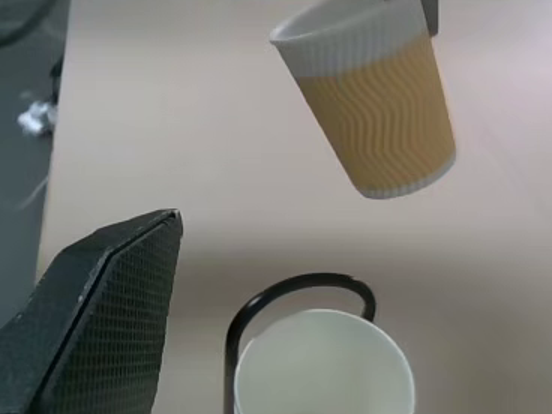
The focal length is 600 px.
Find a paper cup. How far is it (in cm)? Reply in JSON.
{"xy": [357, 53], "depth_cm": 22.5}
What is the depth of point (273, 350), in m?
0.248
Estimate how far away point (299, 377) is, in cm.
26.9
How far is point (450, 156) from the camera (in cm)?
27.8
